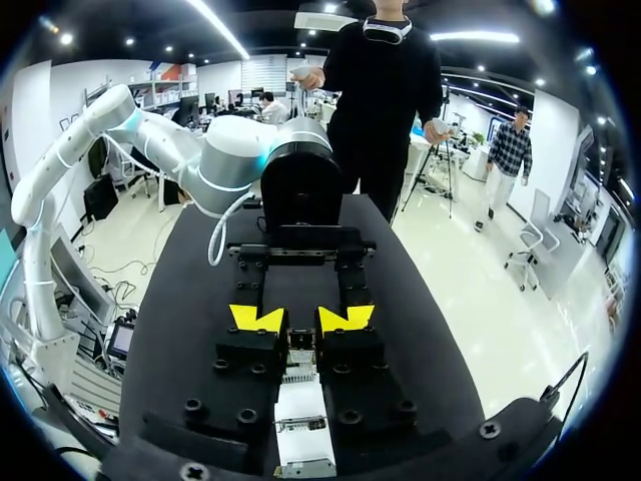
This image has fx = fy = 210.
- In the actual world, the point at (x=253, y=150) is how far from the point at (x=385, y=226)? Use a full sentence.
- The straight-line distance between the point at (x=253, y=150) and the point at (x=385, y=226) is 457mm.
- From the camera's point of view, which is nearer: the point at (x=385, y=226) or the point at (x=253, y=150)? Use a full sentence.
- Between the point at (x=385, y=226) and the point at (x=253, y=150), the one more in the foreground is the point at (x=253, y=150).
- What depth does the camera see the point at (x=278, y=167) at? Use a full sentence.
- The distance between the camera and the point at (x=278, y=167) comes out to 148mm.
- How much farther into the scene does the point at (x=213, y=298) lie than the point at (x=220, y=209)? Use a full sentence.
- With the point at (x=220, y=209) set to zero depth, the point at (x=213, y=298) sits at 72mm.
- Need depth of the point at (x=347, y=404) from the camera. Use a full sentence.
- Measured from the camera, the point at (x=347, y=404) is 55mm away.
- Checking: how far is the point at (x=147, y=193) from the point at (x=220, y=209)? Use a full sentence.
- The direct distance between the point at (x=147, y=193) and the point at (x=220, y=209) works out to 2893mm.
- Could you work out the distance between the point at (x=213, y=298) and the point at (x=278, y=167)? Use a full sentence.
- In the real scene, the point at (x=213, y=298) and the point at (x=278, y=167) are separated by 363mm, point to point.
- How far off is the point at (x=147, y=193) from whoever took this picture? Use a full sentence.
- The depth of the point at (x=147, y=193) is 2275mm.
